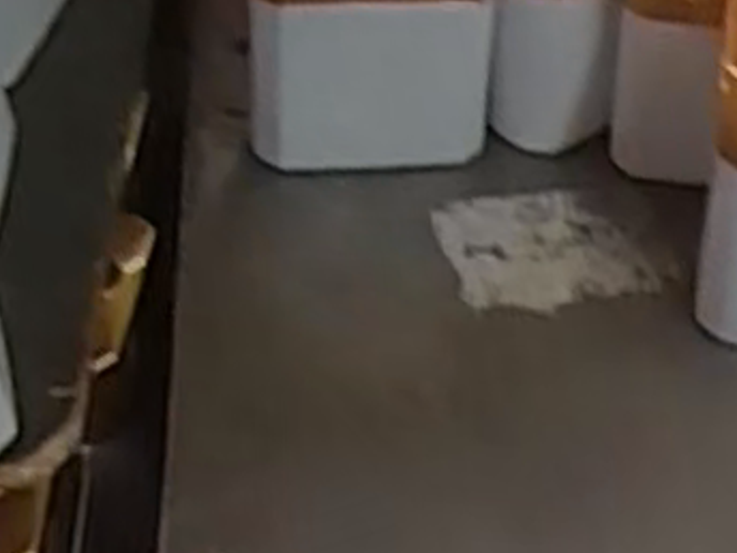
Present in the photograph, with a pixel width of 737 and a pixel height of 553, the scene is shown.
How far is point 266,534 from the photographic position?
0.585 metres

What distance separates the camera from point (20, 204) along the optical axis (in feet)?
2.285

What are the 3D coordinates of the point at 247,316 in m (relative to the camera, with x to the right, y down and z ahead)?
(-0.053, 0.017, 0.690)

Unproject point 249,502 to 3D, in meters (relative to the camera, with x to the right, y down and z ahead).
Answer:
(-0.045, 0.086, 0.599)

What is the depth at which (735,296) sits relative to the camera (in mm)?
656

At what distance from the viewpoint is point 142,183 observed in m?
0.842

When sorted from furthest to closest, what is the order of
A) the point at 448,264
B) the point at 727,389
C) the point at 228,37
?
the point at 228,37, the point at 448,264, the point at 727,389

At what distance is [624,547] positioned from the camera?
57.2cm

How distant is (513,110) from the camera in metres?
0.782

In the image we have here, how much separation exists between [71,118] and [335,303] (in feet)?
0.519

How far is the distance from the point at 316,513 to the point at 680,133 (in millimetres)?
281

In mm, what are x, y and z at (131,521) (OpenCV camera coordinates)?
(-114, 118, 762)

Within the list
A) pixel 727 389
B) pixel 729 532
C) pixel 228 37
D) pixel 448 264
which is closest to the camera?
pixel 729 532

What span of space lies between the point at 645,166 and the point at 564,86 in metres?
0.058

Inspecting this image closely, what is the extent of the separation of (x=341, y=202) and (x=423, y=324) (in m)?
0.116

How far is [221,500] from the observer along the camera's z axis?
59.8cm

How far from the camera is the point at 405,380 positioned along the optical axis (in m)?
0.658

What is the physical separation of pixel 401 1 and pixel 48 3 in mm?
253

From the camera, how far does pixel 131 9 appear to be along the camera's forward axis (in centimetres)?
96.3

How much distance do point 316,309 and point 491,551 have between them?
16.3 centimetres

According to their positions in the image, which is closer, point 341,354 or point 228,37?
point 341,354

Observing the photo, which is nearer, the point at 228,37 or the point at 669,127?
the point at 669,127

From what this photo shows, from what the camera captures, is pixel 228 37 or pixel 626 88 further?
pixel 228 37
